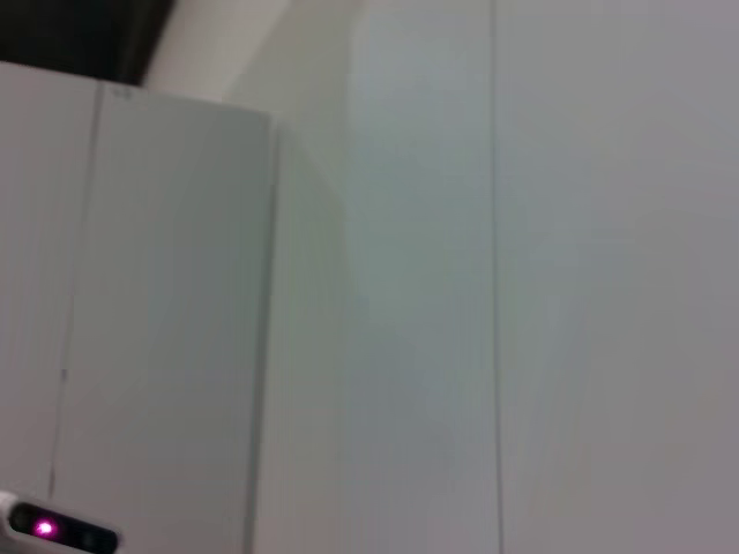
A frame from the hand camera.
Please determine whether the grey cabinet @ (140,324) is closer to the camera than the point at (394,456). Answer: No
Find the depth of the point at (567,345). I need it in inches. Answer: The depth is 22 in.
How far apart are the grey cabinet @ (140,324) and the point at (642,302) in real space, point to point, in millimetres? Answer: Around 868 mm, point to point.
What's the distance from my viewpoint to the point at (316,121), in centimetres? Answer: It's about 101 cm away.
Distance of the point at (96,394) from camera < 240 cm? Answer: Yes
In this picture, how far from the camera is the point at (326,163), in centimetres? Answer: Somewhere near 97 cm.
